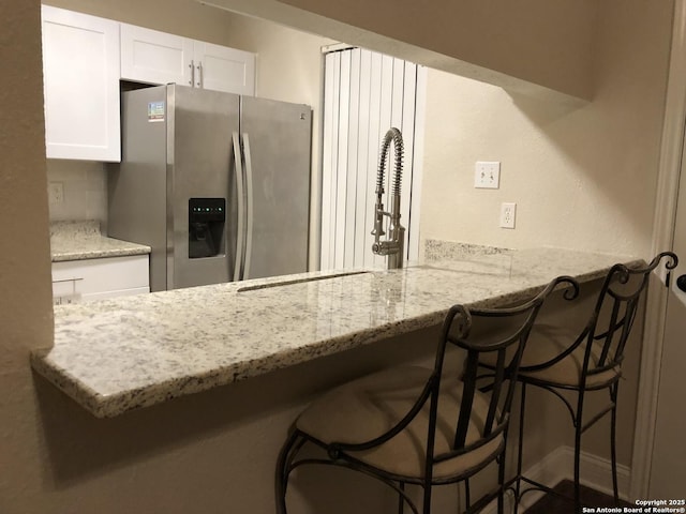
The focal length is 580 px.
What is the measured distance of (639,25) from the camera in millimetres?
2256

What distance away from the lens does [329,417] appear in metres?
1.23

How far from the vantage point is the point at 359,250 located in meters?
3.47

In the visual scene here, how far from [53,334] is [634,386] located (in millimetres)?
2216

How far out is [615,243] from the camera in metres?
2.34

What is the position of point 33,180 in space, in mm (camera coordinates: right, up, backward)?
(-473, 117, -889)

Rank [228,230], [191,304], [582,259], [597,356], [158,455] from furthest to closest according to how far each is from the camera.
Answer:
[228,230], [582,259], [597,356], [191,304], [158,455]

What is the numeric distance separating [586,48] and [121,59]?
231 cm

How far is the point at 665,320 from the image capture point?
2.27m

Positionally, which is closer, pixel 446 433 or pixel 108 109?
pixel 446 433

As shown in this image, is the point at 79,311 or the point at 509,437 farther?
the point at 509,437

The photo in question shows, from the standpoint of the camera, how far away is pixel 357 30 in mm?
1379

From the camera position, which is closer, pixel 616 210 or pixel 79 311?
pixel 79 311

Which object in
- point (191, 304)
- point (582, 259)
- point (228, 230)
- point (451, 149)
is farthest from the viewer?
point (228, 230)

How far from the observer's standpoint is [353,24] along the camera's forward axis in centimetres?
134

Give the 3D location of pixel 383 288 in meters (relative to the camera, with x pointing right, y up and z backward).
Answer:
(0.11, -0.08, -1.55)

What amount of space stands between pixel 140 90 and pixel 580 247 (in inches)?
90.8

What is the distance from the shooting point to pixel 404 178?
3.15 metres

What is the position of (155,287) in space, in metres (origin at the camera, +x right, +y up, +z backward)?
(-1.00, -0.16, -3.12)

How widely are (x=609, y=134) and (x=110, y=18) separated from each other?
2.79m

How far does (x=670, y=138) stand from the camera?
2176 millimetres

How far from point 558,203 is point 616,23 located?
29.2 inches

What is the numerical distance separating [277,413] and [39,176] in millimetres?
711
